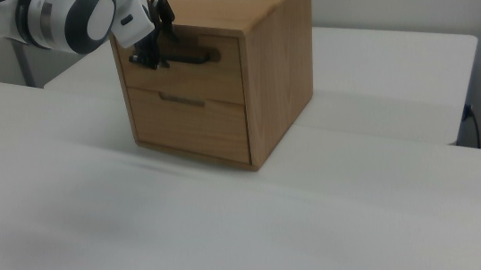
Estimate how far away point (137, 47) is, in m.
0.996
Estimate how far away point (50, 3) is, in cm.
79.2
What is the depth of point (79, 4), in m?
0.786
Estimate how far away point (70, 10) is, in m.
0.781
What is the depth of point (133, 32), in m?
0.880
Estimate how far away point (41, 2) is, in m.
0.803
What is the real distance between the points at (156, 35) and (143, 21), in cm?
14.7
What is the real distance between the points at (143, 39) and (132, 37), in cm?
10.8
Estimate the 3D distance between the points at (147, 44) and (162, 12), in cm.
8.4
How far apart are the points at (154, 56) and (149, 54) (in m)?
0.011
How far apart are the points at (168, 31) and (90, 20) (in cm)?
29.2
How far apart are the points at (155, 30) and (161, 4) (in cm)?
5.2
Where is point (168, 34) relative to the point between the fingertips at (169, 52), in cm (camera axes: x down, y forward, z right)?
-3.2, -1.9, 0.0
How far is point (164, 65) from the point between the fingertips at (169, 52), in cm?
3.8
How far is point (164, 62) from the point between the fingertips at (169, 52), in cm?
4.0
